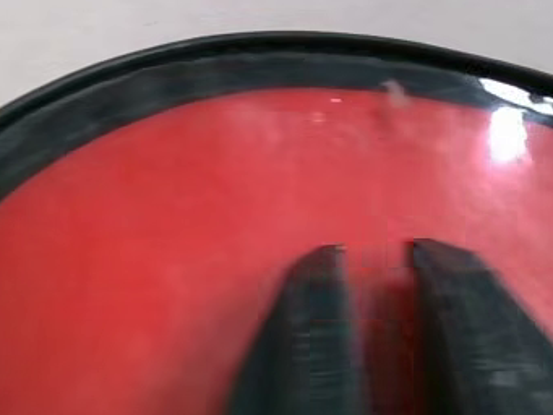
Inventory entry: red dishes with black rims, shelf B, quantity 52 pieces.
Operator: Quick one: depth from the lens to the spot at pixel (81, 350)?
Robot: 9.7 cm
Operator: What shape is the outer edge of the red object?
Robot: Curved, like part of a circle
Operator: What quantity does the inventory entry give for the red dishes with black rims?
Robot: The entry gives a quantity of 52 pieces.
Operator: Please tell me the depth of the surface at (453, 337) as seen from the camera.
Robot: 7.2 cm
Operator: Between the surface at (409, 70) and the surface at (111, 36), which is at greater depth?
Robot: The surface at (111, 36)
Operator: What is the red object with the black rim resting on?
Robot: A pale, whitish surface
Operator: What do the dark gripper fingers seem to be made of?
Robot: Black plastic or rubber
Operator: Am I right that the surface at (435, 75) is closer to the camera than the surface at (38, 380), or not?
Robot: No
